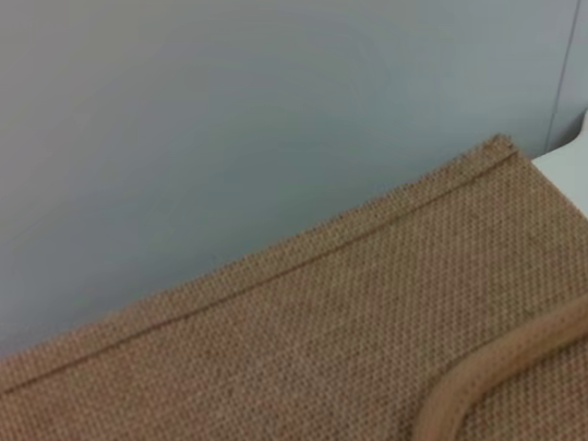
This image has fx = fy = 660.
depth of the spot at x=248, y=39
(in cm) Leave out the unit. 28.1
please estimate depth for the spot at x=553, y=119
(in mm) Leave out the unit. 433
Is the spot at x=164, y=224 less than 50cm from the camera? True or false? True
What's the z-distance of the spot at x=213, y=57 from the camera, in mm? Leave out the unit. 276
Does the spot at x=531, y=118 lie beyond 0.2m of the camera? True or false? True
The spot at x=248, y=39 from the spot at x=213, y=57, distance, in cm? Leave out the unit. 1.7
